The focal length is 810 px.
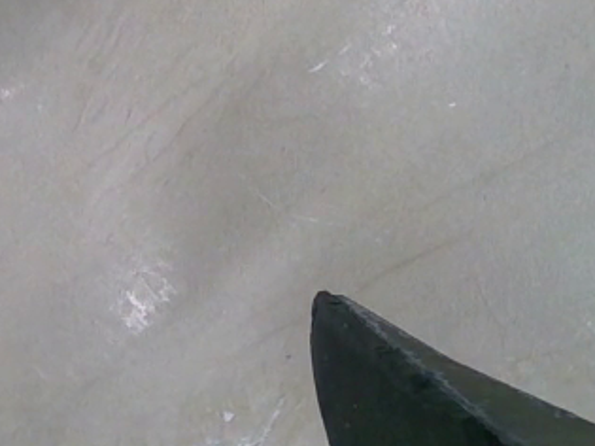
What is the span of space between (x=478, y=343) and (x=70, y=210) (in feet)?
0.461

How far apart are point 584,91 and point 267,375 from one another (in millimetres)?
132

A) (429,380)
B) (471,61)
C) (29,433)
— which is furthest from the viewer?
(29,433)

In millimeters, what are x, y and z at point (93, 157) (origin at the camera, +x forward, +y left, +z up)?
(276, 71, 23)

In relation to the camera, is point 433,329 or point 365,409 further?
point 433,329

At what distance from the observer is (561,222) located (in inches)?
10.65

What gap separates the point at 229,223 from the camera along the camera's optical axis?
0.276 meters

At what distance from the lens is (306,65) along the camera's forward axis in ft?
0.883

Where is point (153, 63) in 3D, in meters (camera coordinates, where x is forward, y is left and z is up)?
(0.271, 0.049, 0.054)

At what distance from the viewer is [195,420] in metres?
0.283

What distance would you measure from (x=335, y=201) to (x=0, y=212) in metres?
0.118

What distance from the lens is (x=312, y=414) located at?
11.06 inches

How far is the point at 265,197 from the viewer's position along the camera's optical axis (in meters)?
0.274

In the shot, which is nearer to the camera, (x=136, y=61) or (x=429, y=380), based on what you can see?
(x=429, y=380)

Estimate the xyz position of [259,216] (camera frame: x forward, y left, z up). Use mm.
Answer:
(275, 13, 2)

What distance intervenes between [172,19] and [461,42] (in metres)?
0.092

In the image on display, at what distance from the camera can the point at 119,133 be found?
0.275 m

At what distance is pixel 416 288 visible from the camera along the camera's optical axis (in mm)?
275

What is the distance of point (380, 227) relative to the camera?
273 millimetres

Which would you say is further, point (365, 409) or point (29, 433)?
point (29, 433)

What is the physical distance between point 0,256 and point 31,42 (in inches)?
3.07

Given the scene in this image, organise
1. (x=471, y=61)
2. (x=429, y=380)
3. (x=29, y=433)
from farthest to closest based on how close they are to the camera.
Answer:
(x=29, y=433) > (x=471, y=61) > (x=429, y=380)

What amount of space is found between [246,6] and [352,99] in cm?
4.6
